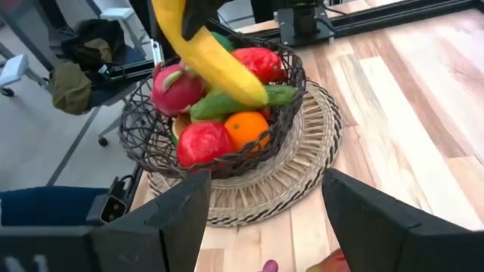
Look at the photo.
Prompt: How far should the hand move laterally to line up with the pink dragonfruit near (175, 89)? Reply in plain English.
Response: Laterally, the pink dragonfruit near (175, 89) lies away from the gripper tips by 12.8 cm to the left.

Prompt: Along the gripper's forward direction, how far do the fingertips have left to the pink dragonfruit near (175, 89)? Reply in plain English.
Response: Counting only the direction the gripper points, the pink dragonfruit near (175, 89) is ahead of the jaw tips by 32.0 cm.

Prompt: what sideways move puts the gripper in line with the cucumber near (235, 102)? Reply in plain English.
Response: With respect to the gripper tips, the lateral displacement of the cucumber near (235, 102) is 2.5 cm to the left.

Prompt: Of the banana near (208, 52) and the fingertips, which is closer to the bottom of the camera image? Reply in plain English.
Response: The fingertips are nearer the bottom of the camera image than the banana near (208, 52).

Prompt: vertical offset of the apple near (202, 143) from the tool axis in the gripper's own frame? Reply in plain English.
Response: The TCP, moving up or down in the gripper frame to center on the apple near (202, 143), needs to go 6.3 cm down.

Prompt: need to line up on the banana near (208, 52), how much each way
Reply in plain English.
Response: To face the banana near (208, 52) head-on, the hand should translate 5.3 cm to the left and 5.0 cm up.

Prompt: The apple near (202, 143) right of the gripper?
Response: No

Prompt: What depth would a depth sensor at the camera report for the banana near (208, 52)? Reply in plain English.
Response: The banana near (208, 52) lies at roughly 27.8 cm from the camera.

